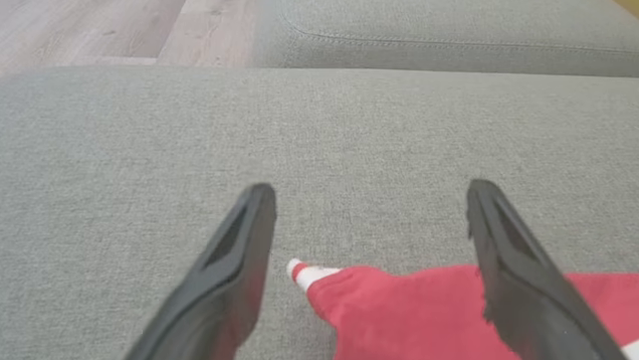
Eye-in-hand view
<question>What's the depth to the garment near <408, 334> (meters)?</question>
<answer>That's 0.17 meters.</answer>
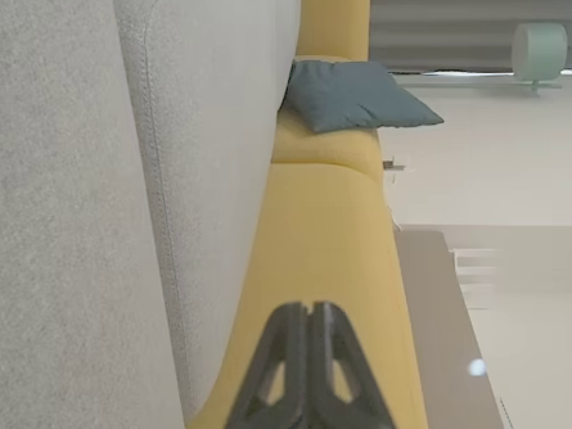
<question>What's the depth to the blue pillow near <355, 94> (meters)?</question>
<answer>That's 2.03 meters.</answer>
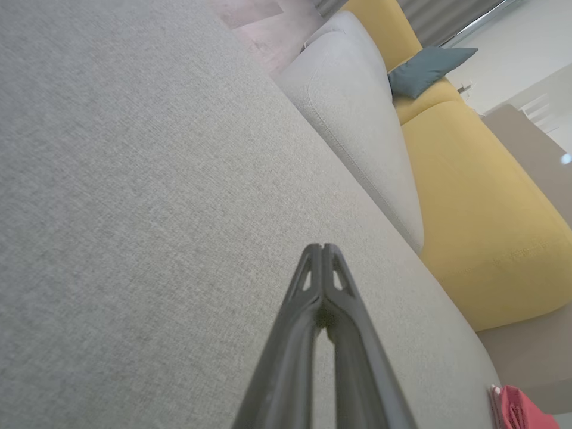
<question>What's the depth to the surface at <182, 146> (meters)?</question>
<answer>That's 0.22 meters.</answer>
